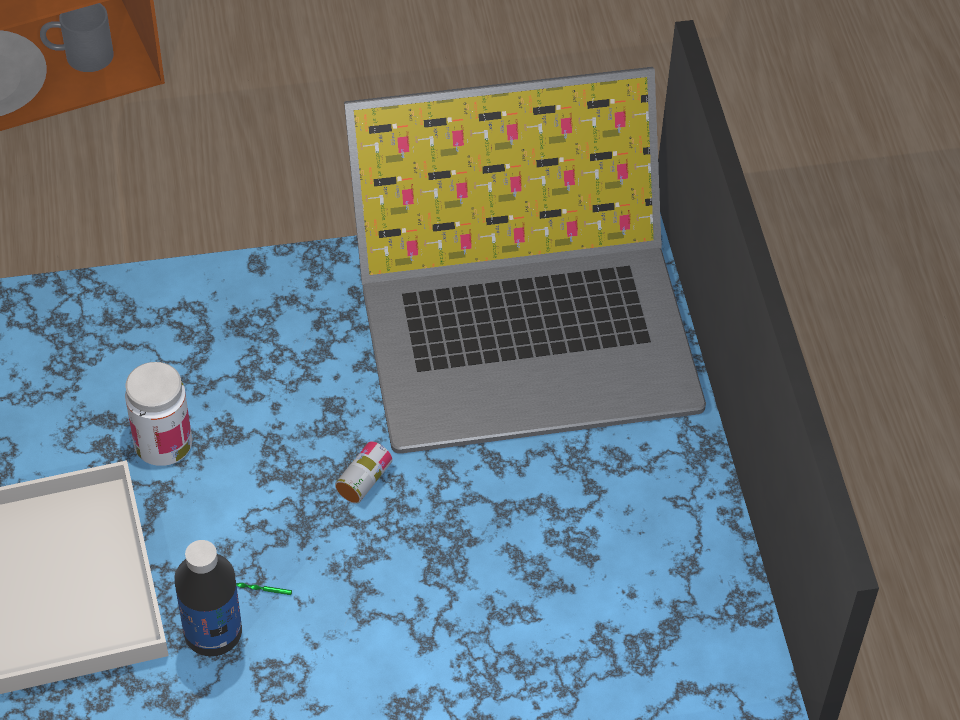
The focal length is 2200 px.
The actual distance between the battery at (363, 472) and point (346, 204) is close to 1.22 m.
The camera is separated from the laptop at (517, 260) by 2.51 m.
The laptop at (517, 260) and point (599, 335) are 0.14 m apart.
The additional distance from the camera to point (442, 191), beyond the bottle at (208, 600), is 0.33 m.
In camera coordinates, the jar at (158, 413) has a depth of 2.28 m.
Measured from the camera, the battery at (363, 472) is 2.32 m away.
